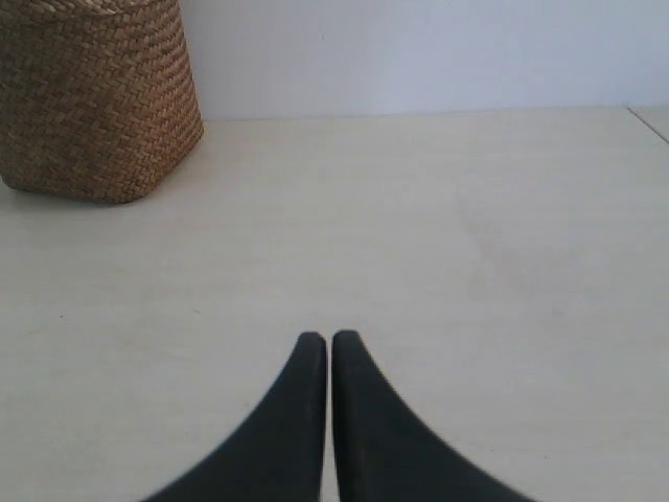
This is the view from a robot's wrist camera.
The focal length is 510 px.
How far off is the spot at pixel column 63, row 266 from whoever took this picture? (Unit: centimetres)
43.5
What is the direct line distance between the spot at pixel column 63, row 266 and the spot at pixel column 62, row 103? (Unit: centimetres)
13.5
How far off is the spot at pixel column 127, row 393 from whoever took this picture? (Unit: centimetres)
32.4
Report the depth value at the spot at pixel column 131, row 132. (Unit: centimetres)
47.2
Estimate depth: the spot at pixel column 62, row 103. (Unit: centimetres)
43.1
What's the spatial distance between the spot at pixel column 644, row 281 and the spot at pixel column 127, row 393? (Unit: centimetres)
37.3
